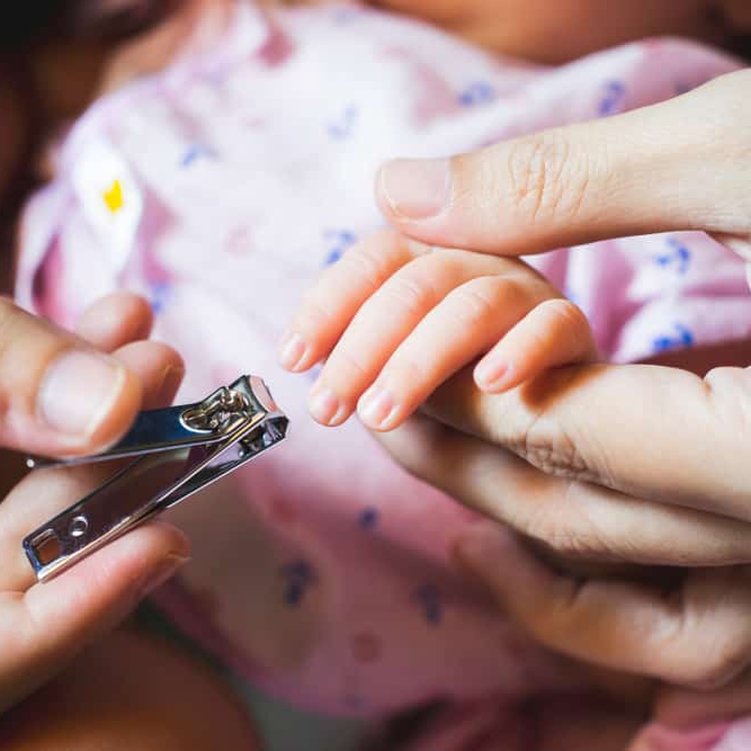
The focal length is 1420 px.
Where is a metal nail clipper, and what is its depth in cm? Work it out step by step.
Location: (158, 468)
Endpoints: (27, 554), (270, 396)
Apparent size = √((270 − 27)² + (554 − 396)²) = 290 px
Actual size ≈ 5.2 cm
Depth = focal length × actual size / apparent size = 1420 × 5.2 / 290 = 25.5 cm
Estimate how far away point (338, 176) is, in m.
0.35
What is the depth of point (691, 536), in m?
0.26
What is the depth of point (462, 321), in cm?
25.0
